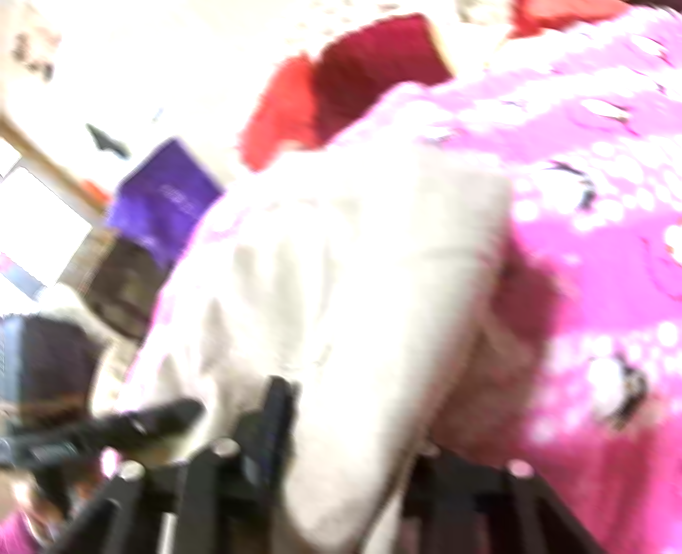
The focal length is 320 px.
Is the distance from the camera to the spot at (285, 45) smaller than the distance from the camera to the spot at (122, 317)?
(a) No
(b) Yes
b
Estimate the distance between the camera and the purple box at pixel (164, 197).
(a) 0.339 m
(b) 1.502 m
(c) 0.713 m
c
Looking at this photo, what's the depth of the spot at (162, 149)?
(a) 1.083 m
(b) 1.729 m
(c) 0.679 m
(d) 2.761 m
c
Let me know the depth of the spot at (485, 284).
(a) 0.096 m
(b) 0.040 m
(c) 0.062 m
a
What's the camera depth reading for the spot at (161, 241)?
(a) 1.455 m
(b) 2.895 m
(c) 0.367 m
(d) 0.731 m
d
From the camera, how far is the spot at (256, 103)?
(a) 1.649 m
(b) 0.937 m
b
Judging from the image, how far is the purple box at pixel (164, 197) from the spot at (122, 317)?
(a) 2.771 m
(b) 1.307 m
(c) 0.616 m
b
